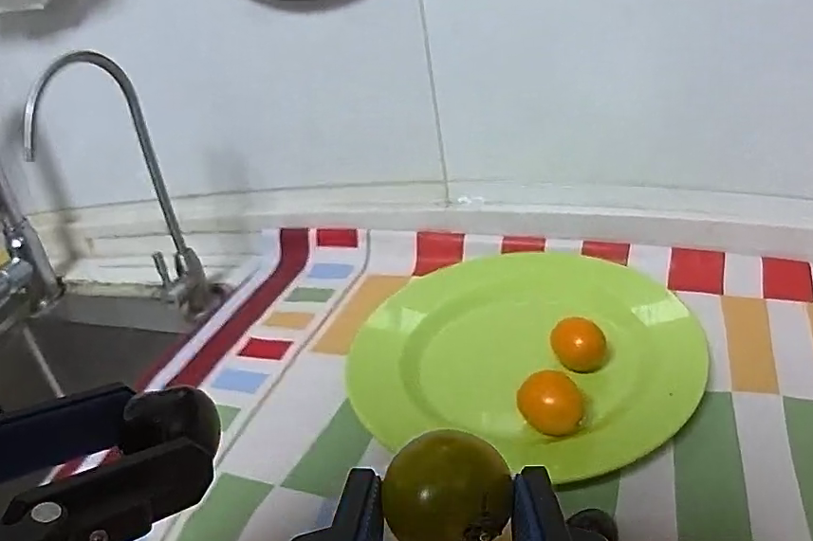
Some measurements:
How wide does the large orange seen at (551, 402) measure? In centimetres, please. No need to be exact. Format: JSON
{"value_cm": 4}
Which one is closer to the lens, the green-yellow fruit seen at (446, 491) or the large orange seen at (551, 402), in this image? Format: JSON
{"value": "green-yellow fruit"}
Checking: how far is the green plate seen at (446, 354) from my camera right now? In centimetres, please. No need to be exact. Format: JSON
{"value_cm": 37}
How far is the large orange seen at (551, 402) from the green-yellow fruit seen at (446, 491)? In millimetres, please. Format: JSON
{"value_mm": 190}
